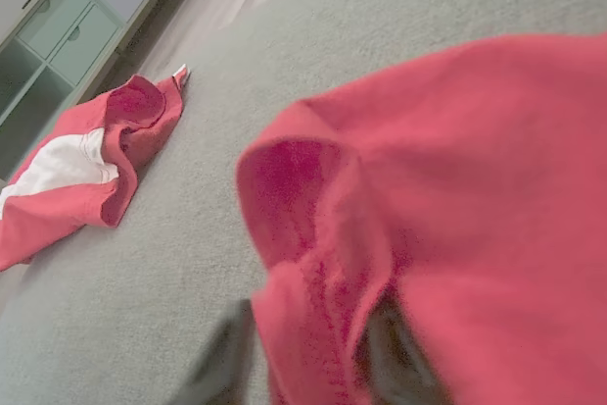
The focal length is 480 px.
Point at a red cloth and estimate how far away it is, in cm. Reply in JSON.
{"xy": [70, 190], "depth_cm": 33.9}
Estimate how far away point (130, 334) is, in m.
0.240
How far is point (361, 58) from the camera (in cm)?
22.1
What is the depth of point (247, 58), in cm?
32.7
